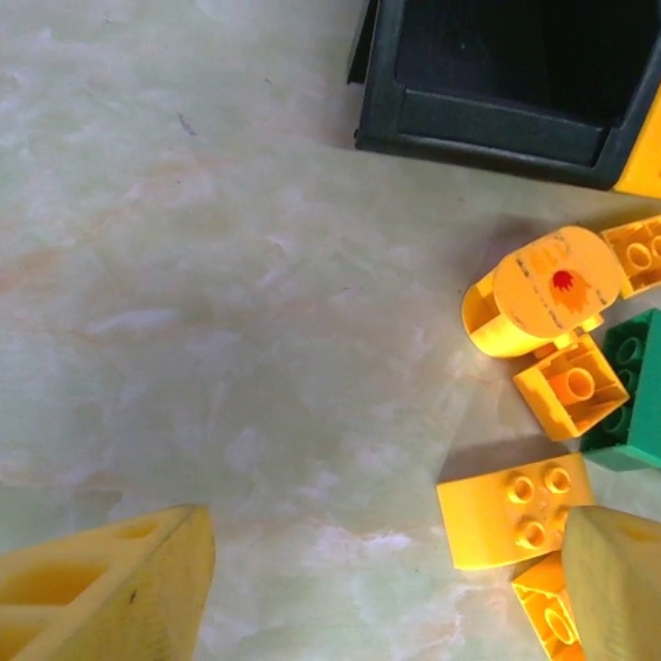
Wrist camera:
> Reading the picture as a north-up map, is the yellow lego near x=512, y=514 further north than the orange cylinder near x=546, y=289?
no
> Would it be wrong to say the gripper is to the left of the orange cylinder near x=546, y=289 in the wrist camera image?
no
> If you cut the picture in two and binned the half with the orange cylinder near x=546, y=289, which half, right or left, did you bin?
right
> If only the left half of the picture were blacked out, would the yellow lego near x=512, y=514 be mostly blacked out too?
no
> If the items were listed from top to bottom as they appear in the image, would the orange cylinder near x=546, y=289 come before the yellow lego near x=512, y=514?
yes
